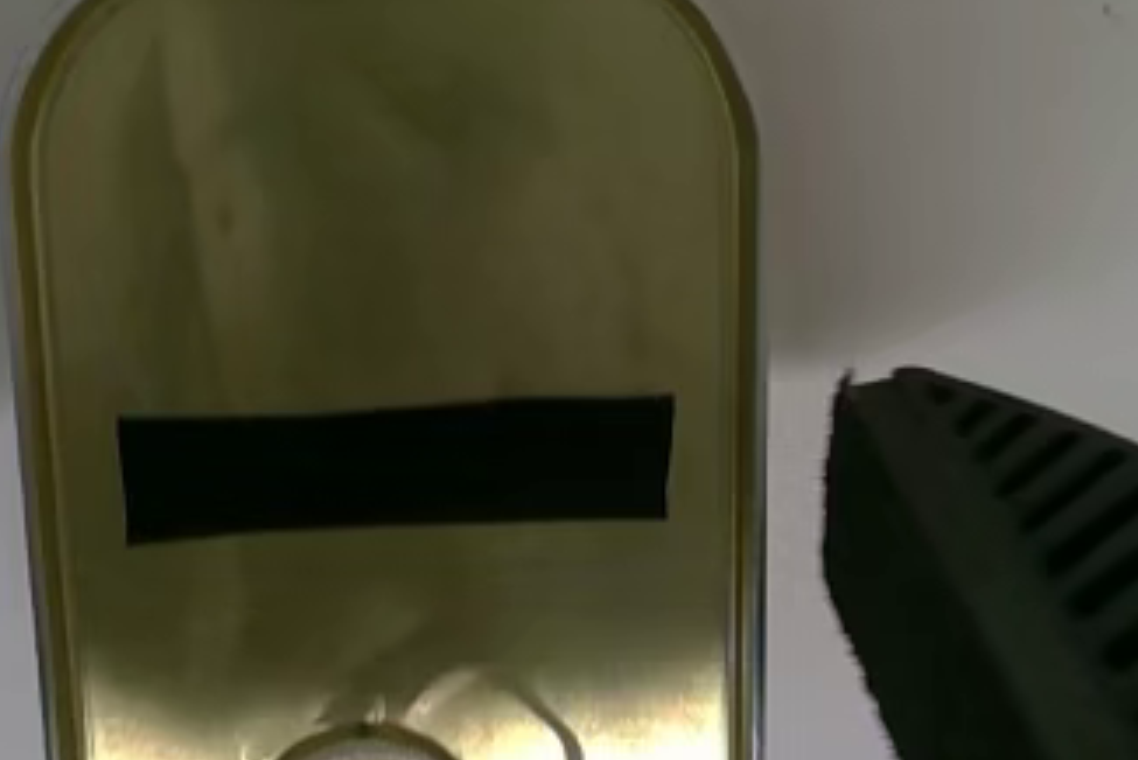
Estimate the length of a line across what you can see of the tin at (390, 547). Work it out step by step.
Physical size ~ 5.8 cm
Endpoints: (31, 553), (759, 541)
Size in the image = sqrt((759 - 31)**2 + (553 - 541)**2) = 728 px
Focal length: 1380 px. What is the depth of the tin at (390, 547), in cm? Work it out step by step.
Distance from the camera = focal length * physical size / size in the image = 1380 * 5.8 / 728 = 11.0 cm
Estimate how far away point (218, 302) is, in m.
0.105
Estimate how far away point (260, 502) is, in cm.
10.8
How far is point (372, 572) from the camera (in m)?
0.110
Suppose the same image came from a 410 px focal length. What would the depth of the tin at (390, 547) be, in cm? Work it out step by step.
Distance from the camera = focal length * physical size / size in the image = 410 * 5.8 / 728 = 3.3 cm
